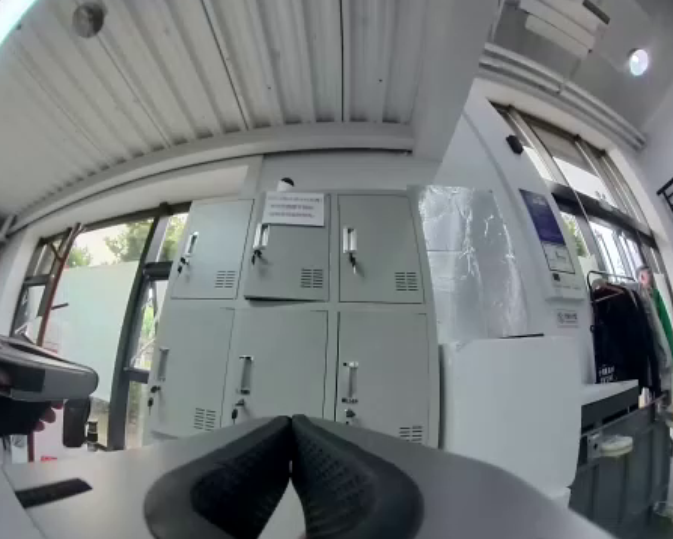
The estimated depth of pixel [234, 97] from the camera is 1454mm.
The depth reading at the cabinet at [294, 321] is 638mm.
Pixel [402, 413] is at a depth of 550mm.
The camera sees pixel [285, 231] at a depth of 772mm.
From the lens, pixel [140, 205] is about 1819mm away.
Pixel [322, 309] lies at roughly 663mm from the camera.
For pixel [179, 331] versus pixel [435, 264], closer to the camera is pixel [179, 331].
